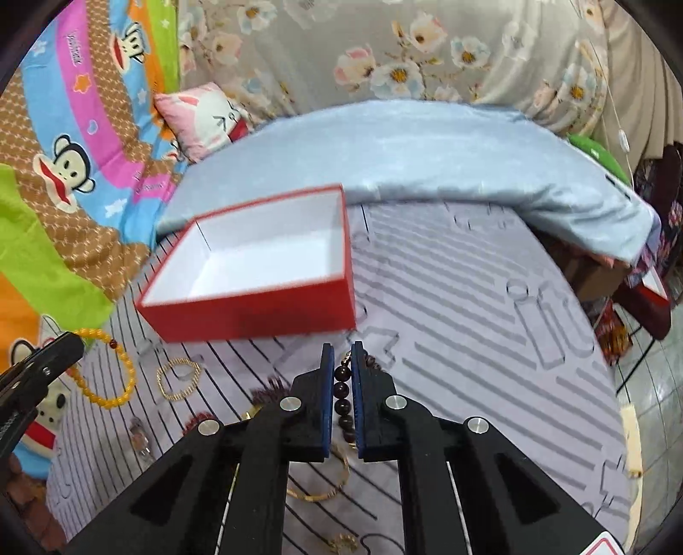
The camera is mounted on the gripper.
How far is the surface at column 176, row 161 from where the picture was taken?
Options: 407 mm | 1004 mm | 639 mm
639 mm
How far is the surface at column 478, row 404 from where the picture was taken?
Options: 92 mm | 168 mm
168 mm
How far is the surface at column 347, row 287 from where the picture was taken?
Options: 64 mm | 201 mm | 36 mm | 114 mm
201 mm
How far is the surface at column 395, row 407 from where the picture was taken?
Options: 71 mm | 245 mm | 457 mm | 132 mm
71 mm
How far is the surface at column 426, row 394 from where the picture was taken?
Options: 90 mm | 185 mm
185 mm
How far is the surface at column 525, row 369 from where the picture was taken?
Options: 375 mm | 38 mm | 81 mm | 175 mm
175 mm
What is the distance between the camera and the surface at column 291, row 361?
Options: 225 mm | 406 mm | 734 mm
225 mm
